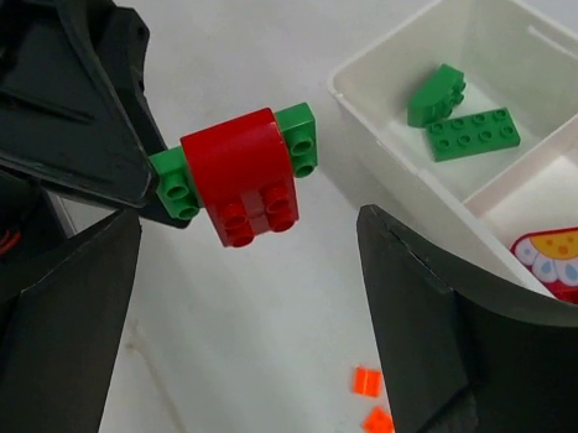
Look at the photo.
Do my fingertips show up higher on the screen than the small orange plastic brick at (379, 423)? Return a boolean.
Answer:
True.
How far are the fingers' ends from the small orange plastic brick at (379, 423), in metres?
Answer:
approx 0.230 metres
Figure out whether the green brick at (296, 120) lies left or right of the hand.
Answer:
I'm going with right.
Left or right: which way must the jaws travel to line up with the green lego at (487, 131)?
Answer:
It's right for the green lego at (487, 131).
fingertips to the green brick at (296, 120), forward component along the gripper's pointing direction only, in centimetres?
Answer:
The green brick at (296, 120) is 4.0 centimetres ahead.
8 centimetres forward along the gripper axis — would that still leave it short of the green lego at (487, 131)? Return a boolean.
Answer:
True
